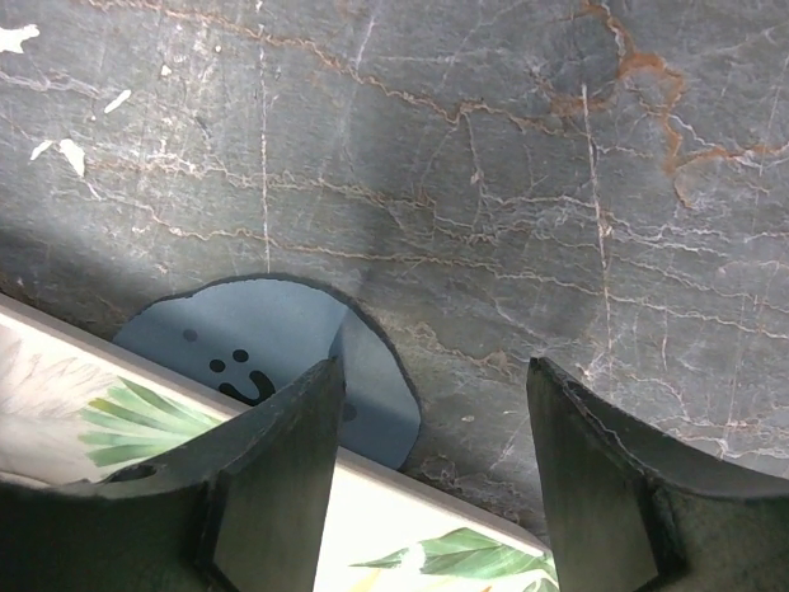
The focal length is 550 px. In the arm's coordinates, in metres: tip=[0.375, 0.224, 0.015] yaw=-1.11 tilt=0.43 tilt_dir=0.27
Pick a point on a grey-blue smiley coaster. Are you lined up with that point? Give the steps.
Grey-blue smiley coaster: pixel (242, 333)
Going straight down, the gripper lands at: (431, 355)
Offset right in the image ≈ -0.051 m
Offset up in the image ≈ 0.011 m
Image right, in the arm's axes = (cos(yaw), sin(yaw)) = (cos(-1.11), sin(-1.11)) = (0.445, -0.896)
Image up, in the arm's axes = (-sin(yaw), cos(yaw)) = (0.896, 0.445)
Move = offset right * image right + offset up * image up = -0.051 * (0.445, -0.896) + 0.011 * (0.896, 0.445) = (-0.013, 0.051) m
Target = tip + move = (0.375, 0.224) + (-0.013, 0.051) = (0.362, 0.275) m
Length of the move = sqrt((-0.013)^2 + 0.051^2) = 0.053 m
Lined up (within 0.02 m)? 0.053 >= 0.02, so no
